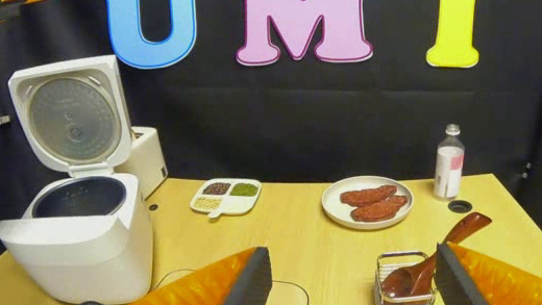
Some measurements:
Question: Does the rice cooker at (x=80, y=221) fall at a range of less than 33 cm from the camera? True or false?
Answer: false

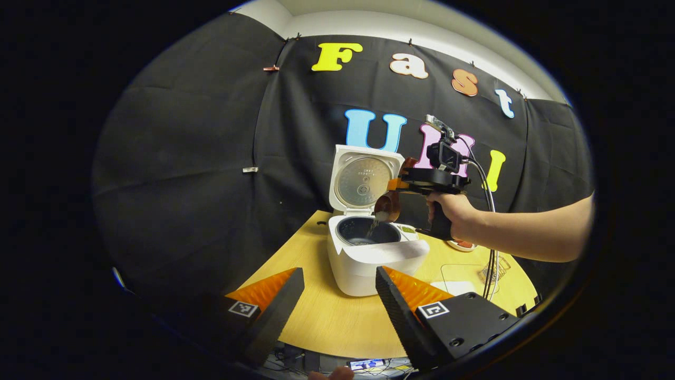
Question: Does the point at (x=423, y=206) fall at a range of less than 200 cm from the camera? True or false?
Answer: true

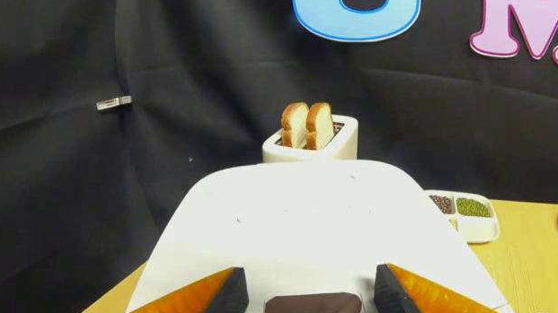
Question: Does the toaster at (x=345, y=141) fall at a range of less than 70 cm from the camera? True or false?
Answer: true

